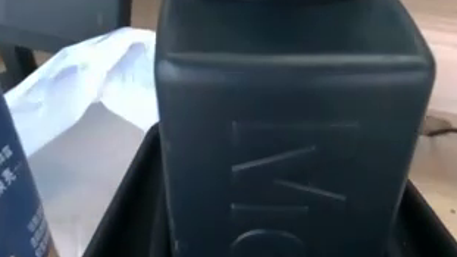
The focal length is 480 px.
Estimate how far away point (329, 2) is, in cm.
6.4
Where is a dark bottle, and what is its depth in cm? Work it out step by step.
Position in the image: (296, 66)
Endpoints: (162, 138), (415, 138)
Size in the image = 415 − 162 = 253 px
Real size ≈ 3.2 cm
Distance from the camera = focal length × real size / size in the image = 480 × 3.2 / 253 = 6.1 cm
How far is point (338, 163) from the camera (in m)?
0.06
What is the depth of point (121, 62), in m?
0.30
